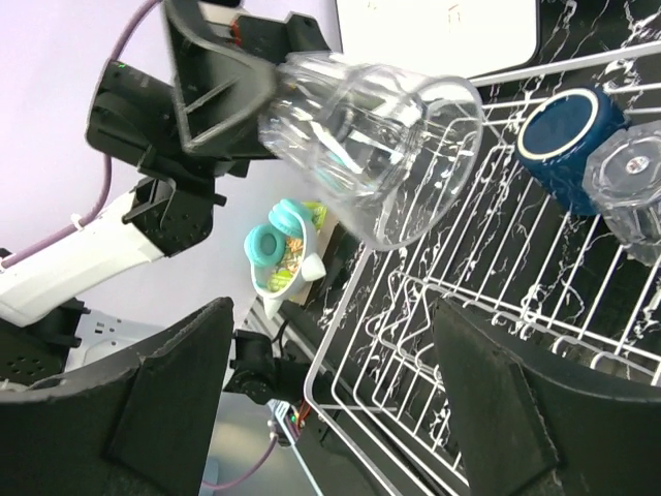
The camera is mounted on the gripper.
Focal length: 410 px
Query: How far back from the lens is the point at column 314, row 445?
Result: Around 58.1 centimeters.
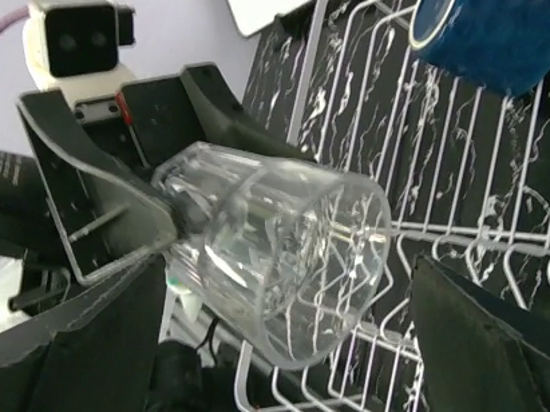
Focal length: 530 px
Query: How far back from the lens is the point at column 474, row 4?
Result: Around 34.3 centimeters.
